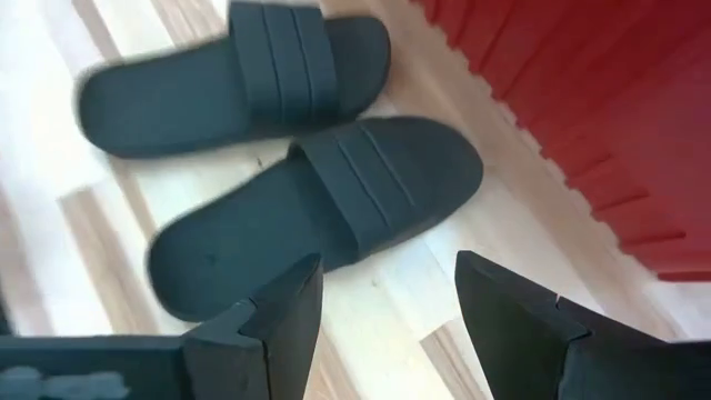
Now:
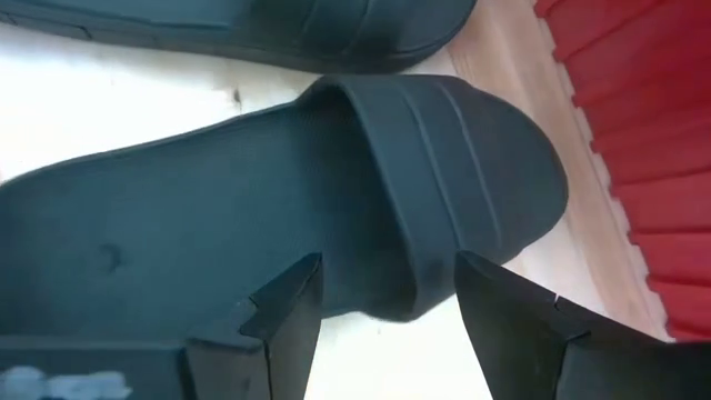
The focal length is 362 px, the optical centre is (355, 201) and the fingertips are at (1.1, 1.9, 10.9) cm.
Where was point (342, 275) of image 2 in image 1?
[331, 248]
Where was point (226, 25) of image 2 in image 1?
[237, 131]
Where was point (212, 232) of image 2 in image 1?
[257, 237]
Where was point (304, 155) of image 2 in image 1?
[297, 184]
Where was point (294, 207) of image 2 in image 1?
[298, 216]
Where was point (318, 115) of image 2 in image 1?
[299, 161]
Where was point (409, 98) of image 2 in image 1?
[340, 143]
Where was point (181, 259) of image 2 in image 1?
[244, 254]
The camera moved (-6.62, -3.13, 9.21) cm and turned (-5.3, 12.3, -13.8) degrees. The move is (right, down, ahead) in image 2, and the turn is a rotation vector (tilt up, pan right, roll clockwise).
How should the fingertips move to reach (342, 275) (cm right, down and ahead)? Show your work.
Match in image 1: (331, 248)
Lens distortion: small
Corrected for the turn = (331, 248) rotated by (5.3, -12.3, 13.8) degrees = (245, 199)
Disparity in x = 245 - 342 = -97 px
Pixels from centre = 245 - 355 = -110 px
Depth = (focal length × move right - pixels from centre × move ahead) / disparity = (362 × (-6.62) - (-110) × 9.21) / (-97) = (-2396.44 - (-1013.1)) / (-97) = -1383.34 / (-97) = 14.3 cm
Right of the camera = (x - centre x) × depth / focal length = (342 - 355) × 14.3 / 362 = -0.5 cm
Down from the camera = (y - centre y) × depth / focal length = (275 - 201) × 14.3 / 362 = 2.9 cm
From the fingertips = (right, down, depth) - fingertips = (-0.5, 2.9, 14.3) - (1.1, 1.9, 10.9) = (-1.6, 1.0, 3.4) cm
Between the fingers? no
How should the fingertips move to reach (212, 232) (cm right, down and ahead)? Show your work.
Match in image 1: (257, 237)
Lens distortion: small
Corrected for the turn = (257, 237) rotated by (5.3, -12.3, 13.8) degrees = (166, 169)
Disparity in y = 169 - 232 = -63 px
Pixels from centre = 169 - 201 = -32 px
Depth = (focal length × move down - pixels from centre × move ahead) / disparity = (362 × (-3.13) - (-32) × 9.21) / (-63) = (-1133.06 - (-294.72)) / (-63) = -838.34 / (-63) = 13.3 cm
Right of the camera = (x - centre x) × depth / focal length = (212 - 355) × 13.3 / 362 = -5.3 cm
Down from the camera = (y - centre y) × depth / focal length = (232 - 201) × 13.3 / 362 = 1.1 cm
From the fingertips = (right, down, depth) - fingertips = (-5.3, 1.1, 13.3) - (1.1, 1.9, 10.9) = (-6.4, -0.8, 2.4) cm
Between the fingers? no
